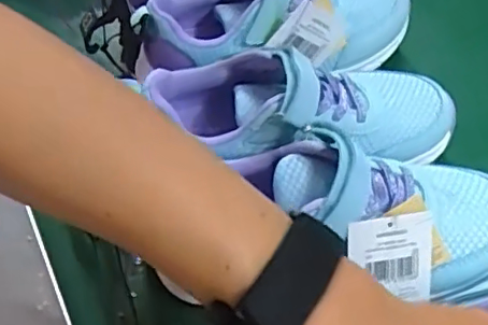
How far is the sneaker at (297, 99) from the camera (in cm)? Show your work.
Edge pixels: (148, 99), (456, 107)
Real size across the view ≈ 19.2 cm
Size in pixels = sqrt((456 - 148)^2 + (107 - 99)^2) = 308 px
Focal length ≈ 640 px
Distance from the camera = focal length * real size / size in pixels = 640 * 19.2 / 308 = 39.9 cm
